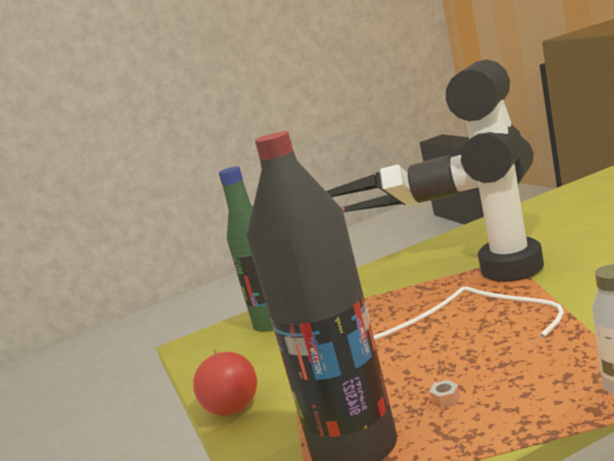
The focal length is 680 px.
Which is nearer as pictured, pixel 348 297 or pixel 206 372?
pixel 348 297

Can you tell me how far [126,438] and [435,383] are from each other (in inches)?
79.16

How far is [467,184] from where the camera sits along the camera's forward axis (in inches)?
37.95

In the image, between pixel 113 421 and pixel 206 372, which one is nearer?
pixel 206 372

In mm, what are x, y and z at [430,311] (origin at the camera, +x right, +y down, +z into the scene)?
(161, 105, 886)

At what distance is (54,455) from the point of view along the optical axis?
2.48 metres

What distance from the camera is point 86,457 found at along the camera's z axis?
7.900 feet

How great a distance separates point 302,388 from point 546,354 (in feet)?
0.94

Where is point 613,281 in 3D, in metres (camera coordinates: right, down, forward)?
(0.271, 0.045, 0.605)

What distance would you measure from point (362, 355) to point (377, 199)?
1.654ft

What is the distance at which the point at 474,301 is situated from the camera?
2.927 ft

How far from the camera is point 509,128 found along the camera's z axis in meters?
0.90

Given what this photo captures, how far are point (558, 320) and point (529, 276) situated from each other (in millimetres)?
137

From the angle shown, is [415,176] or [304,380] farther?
[415,176]

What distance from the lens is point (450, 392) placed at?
68.7cm

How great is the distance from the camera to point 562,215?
1.10 metres

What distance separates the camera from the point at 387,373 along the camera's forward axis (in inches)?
30.63

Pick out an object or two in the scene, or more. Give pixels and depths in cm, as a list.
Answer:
- nut (444, 393): 68.7 cm
- bottle (318, 310): 58.1 cm
